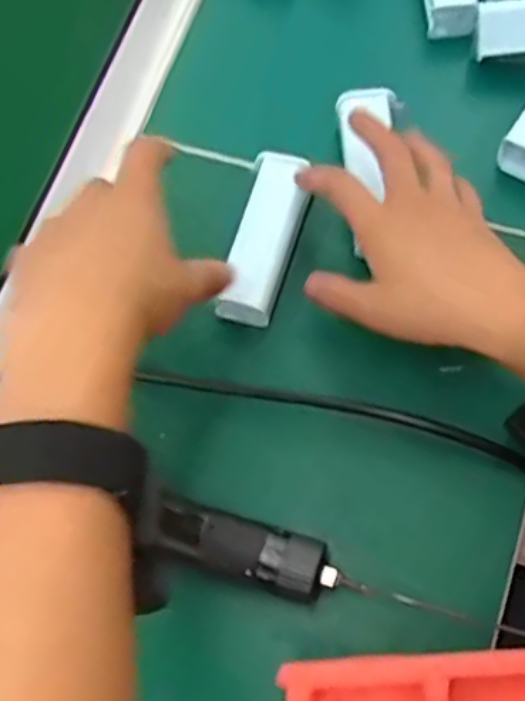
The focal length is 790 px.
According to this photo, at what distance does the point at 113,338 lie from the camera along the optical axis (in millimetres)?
310

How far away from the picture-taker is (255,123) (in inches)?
26.58

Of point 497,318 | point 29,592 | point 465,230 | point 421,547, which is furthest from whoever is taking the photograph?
point 421,547

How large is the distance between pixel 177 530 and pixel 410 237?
0.195 m

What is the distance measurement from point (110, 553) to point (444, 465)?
0.262m

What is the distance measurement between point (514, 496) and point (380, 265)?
0.163 meters

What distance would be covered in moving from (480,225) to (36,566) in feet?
0.912

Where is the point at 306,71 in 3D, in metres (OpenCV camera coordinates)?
(0.036, -0.211, 0.636)

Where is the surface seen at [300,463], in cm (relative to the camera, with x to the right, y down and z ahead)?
(2.3, 6.8, 47.3)

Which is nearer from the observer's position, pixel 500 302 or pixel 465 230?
pixel 500 302

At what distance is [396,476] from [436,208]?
159 mm

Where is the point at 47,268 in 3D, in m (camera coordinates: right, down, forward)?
(-0.080, -0.030, 0.313)

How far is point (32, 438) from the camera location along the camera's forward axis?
0.275 meters

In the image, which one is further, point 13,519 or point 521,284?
point 521,284

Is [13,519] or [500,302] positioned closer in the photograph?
[13,519]

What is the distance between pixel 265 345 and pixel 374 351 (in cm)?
6.5

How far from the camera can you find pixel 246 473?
470 mm

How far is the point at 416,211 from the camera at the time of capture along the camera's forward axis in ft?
1.363

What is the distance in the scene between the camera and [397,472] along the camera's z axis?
47.0cm

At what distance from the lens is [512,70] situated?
53.7cm

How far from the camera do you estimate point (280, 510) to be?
469 mm

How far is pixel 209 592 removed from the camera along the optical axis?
1.385ft

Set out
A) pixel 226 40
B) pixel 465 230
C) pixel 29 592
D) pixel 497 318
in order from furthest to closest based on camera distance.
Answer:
pixel 226 40 → pixel 465 230 → pixel 497 318 → pixel 29 592
